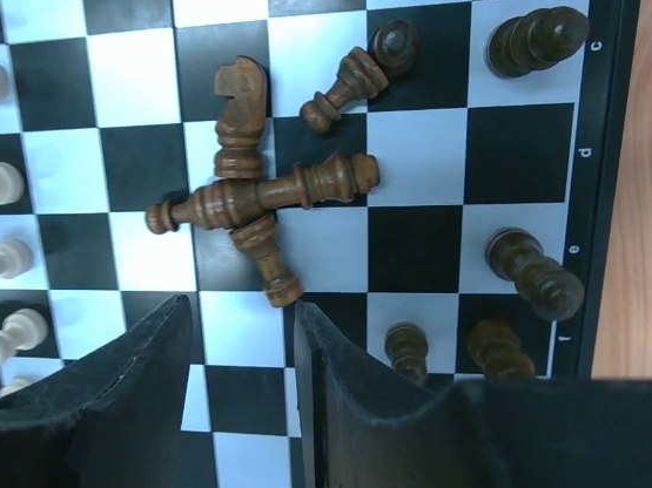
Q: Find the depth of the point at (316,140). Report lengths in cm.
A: 17 cm.
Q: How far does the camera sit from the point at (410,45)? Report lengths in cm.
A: 14 cm.
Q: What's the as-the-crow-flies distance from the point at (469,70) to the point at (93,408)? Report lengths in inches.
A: 6 in.
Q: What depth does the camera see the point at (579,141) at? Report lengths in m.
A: 0.17 m.
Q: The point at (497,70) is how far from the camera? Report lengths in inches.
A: 6 in.
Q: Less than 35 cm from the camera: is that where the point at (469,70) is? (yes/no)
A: Yes.
